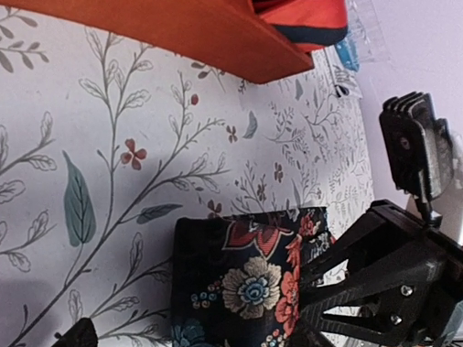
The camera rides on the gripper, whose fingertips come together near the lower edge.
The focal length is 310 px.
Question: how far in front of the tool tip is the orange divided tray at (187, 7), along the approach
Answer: ~0.077 m.

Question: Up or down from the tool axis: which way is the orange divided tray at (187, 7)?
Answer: Up.

